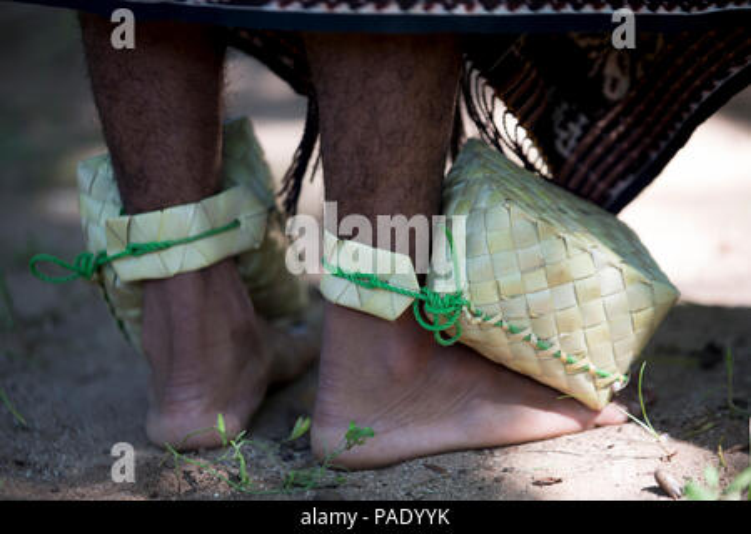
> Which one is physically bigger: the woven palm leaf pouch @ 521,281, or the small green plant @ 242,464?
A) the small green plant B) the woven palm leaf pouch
B)
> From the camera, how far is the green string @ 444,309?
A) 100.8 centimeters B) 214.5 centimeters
A)
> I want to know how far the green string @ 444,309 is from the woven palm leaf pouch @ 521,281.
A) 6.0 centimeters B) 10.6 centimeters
A)
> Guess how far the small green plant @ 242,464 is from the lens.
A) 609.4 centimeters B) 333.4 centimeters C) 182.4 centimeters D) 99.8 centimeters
D)
